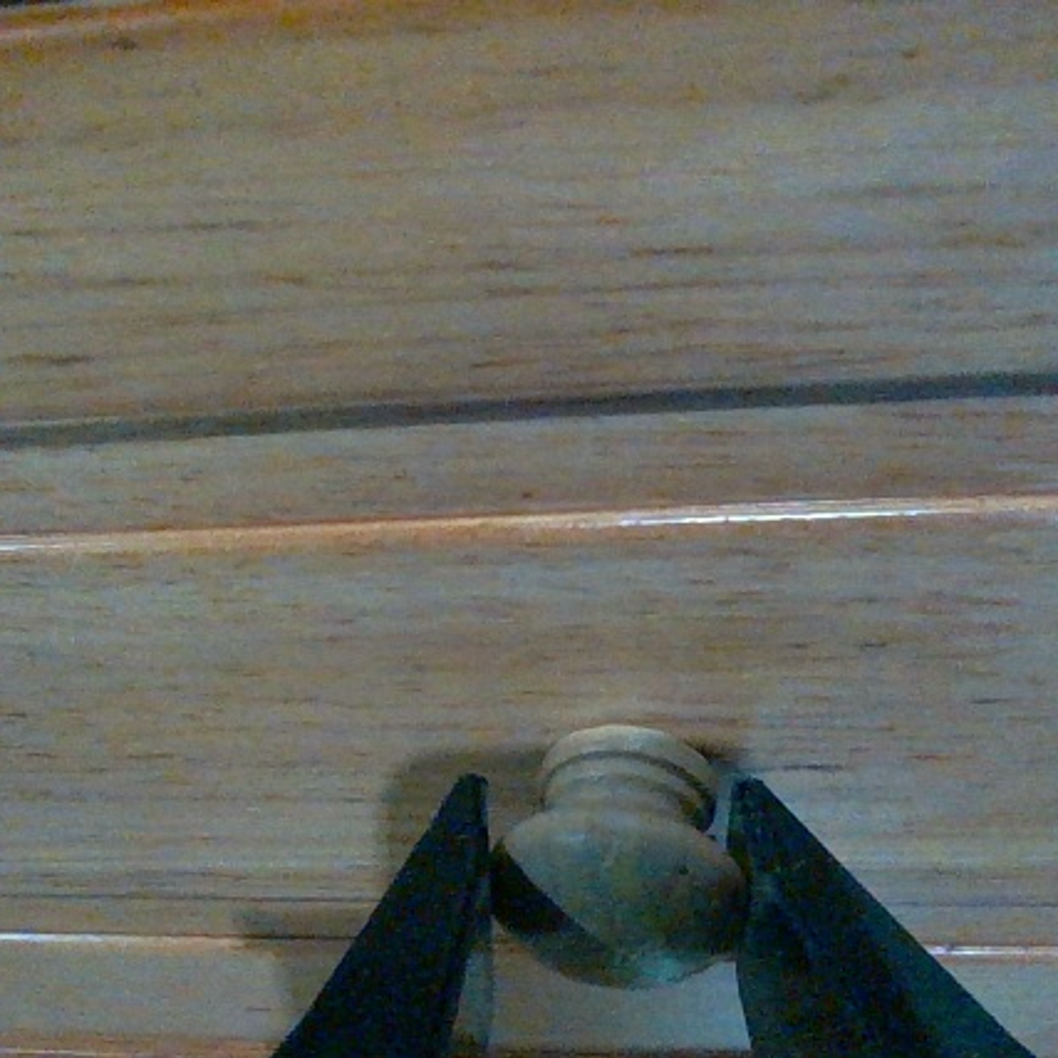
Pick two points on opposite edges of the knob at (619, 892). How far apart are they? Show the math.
Physical span ≈ 2.3 cm
Opposite edges: (619, 727), (619, 984)
Apparent span = 984 - 727 = 257 px
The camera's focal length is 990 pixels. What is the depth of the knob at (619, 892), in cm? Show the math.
Distance = focal length * physical span / apparent span = 990 * 2.3 / 257 = 8.9 cm
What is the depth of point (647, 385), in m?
0.073
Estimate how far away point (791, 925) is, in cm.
7.9
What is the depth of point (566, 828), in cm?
8.8
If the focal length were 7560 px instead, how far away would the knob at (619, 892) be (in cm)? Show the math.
Distance = focal length * physical span / apparent span = 7560 * 2.3 / 257 = 67.7 cm
